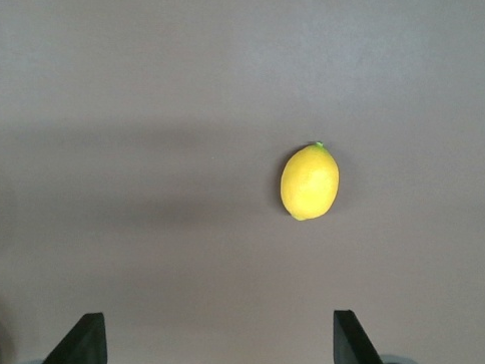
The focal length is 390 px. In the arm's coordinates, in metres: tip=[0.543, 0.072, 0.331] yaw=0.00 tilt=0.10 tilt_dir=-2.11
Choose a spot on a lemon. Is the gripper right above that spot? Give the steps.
Lemon: at (311, 173)
Going straight down, the gripper lands at: (249, 169)
Error right in the picture ≈ 0.071 m
Error up in the picture ≈ 0.006 m
Picture right, in the arm's axes = (cos(yaw), sin(yaw)) = (cos(0.00), sin(0.00)) = (1.000, 0.000)
Picture up, in the arm's axes = (-sin(yaw), cos(yaw)) = (0.000, 1.000)
Move = error right * picture right + error up * picture up = 0.071 * (1.000, 0.000) + 0.006 * (0.000, 1.000) = (0.071, 0.006) m
Goal = tip + move = (0.543, 0.072) + (0.071, 0.006) = (0.614, 0.078) m
Length of the move = sqrt(0.071^2 + 0.006^2) = 0.071 m
Lined up (within 0.02 m)? 0.071 >= 0.02, so no
